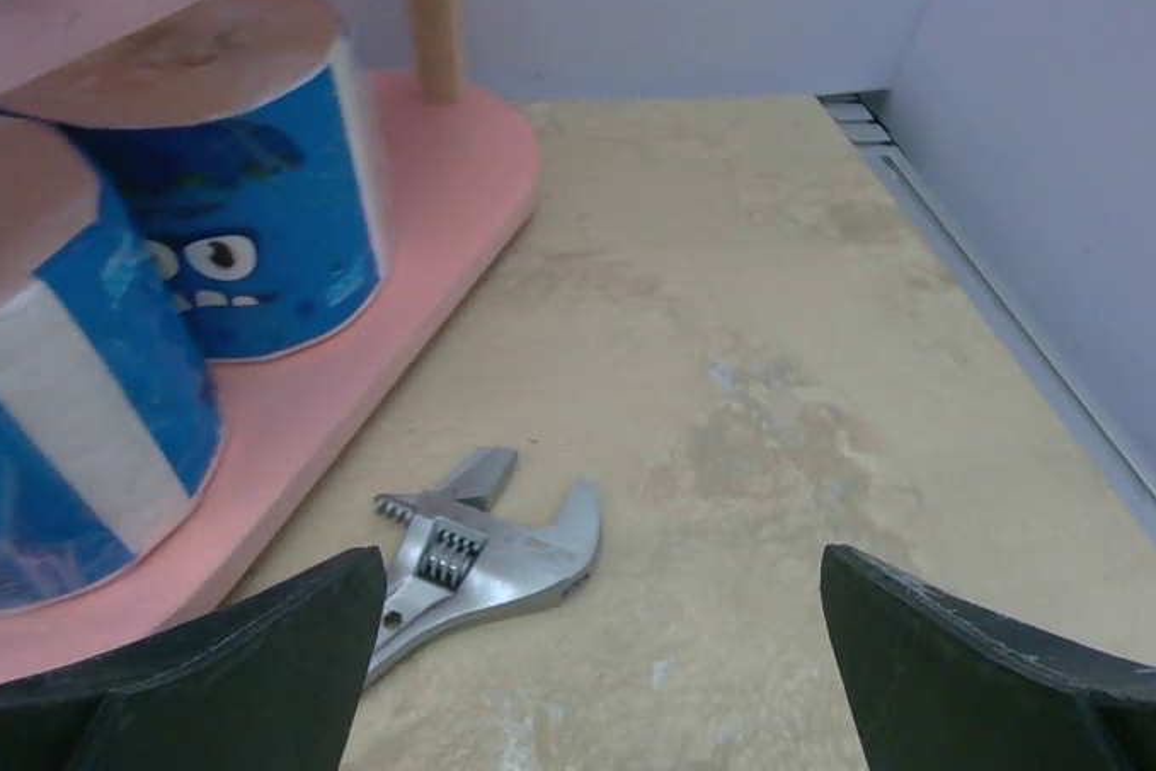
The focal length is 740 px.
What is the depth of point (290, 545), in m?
0.268
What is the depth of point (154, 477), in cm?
21.9
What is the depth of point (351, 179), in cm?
27.5
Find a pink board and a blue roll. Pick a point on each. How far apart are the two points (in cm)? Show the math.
Pink board: pixel (300, 400), depth ≈ 27.9 cm
Blue roll: pixel (45, 392), depth ≈ 17.7 cm
Difference across the image ≈ 2.0 cm
Depth difference = 27.9 − 17.7 = 10.2 cm
Total distance = √(difference across the image² + depth difference²) = √(2.0² + 10.2²) = 10.4 cm
